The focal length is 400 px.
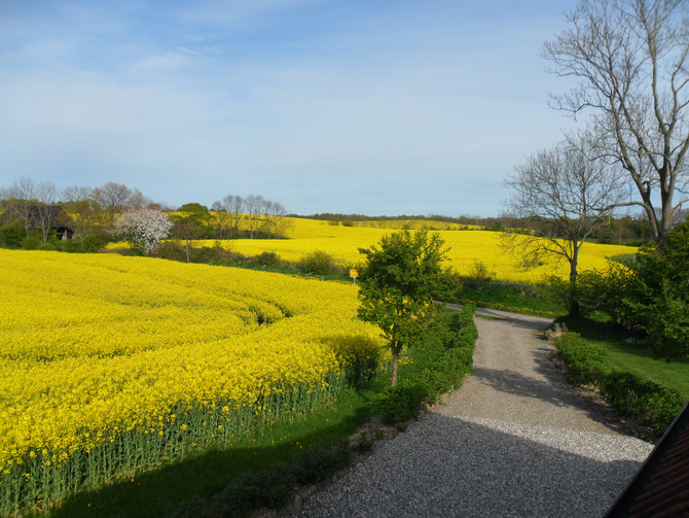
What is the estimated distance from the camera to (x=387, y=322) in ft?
33.3

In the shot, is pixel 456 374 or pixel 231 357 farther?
pixel 456 374

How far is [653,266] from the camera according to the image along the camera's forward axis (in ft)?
28.7

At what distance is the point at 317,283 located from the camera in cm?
2502

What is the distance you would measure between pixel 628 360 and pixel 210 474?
1527 centimetres

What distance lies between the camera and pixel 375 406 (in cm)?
870

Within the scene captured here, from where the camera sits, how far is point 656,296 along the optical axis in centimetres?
844

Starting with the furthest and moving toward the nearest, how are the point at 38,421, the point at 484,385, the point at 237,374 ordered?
the point at 484,385, the point at 237,374, the point at 38,421

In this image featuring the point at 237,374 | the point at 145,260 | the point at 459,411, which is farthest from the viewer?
the point at 145,260

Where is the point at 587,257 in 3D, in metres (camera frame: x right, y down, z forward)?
(24.96, -0.11, 40.78)

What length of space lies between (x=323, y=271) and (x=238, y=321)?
2098 cm

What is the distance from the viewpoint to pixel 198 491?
18.6 feet

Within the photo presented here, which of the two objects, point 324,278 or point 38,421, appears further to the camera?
point 324,278

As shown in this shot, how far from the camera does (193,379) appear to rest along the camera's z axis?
761 centimetres

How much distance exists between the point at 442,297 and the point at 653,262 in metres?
4.66

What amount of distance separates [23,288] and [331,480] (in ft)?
64.7

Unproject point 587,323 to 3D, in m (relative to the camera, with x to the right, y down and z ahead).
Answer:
(12.71, 3.38, 20.77)

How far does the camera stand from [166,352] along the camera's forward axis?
33.7 feet

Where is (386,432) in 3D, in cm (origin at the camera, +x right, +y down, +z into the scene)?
(84, 350, 806)

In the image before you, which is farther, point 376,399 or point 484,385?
point 484,385

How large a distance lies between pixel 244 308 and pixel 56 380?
11.0 metres

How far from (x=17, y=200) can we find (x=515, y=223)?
78.3 m

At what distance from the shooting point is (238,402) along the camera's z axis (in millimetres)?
7668
